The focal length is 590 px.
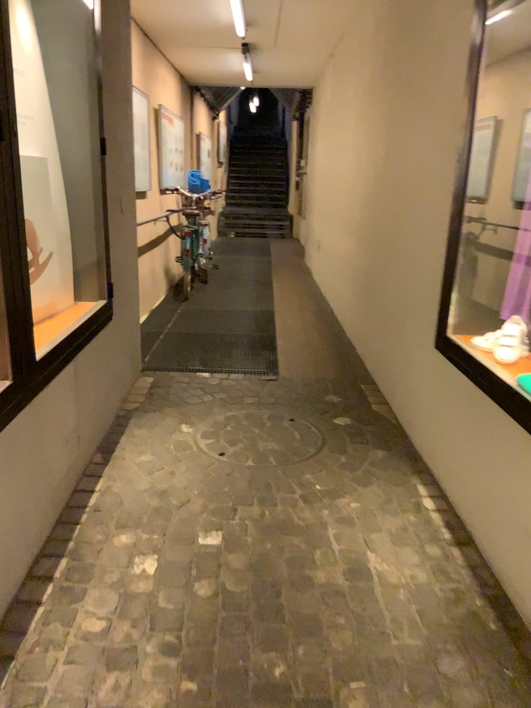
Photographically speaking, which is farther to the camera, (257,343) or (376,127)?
(257,343)

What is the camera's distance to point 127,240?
303 cm

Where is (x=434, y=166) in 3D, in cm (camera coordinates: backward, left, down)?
(-276, -79, -84)

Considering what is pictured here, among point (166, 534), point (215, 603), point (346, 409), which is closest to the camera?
point (215, 603)

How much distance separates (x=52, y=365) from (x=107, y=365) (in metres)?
0.89

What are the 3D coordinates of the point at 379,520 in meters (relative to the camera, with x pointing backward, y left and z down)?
(-2.30, -0.45, 0.68)

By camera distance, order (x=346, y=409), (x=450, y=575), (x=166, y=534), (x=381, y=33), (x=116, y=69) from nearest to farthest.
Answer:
(x=450, y=575) < (x=166, y=534) < (x=116, y=69) < (x=346, y=409) < (x=381, y=33)

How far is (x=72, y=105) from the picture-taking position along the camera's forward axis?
104 inches

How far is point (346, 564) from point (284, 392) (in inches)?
65.4

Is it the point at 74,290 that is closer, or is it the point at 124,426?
the point at 74,290

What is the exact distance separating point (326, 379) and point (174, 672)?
2.49 metres

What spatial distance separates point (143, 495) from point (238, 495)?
38 cm

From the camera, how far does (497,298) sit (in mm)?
2406

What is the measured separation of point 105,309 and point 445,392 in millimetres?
1553

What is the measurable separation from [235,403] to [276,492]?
1003 mm

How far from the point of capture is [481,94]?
2334mm

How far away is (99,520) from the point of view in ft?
7.23

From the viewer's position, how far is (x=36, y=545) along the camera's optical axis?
1.94 meters

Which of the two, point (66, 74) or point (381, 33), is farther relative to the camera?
point (381, 33)

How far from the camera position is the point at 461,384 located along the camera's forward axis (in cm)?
233

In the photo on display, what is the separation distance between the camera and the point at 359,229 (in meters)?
4.57

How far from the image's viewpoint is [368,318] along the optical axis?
4.23 metres

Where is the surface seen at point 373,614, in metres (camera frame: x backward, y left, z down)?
(-1.80, -0.33, 0.82)
